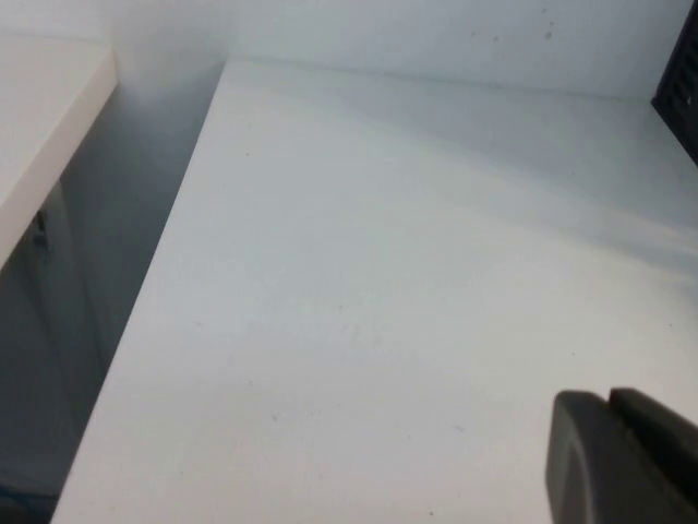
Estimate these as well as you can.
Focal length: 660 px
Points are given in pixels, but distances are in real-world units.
est. distance the spot at pixel (147, 500) to the spot at pixel (36, 231) = 449 mm.
front-most of the spot at pixel (599, 505), the spot at pixel (147, 500) = The spot at pixel (599, 505).
distance from camera to the spot at pixel (412, 74) = 571 mm.
the spot at pixel (36, 231)/the spot at pixel (321, 186) closer to camera = The spot at pixel (321, 186).
the spot at pixel (263, 438) depth from viewpoint = 279 mm.
Euclidean distance the spot at pixel (263, 438) to the spot at pixel (599, 505) = 215 mm.
camera range to the spot at pixel (418, 399) = 305 mm.
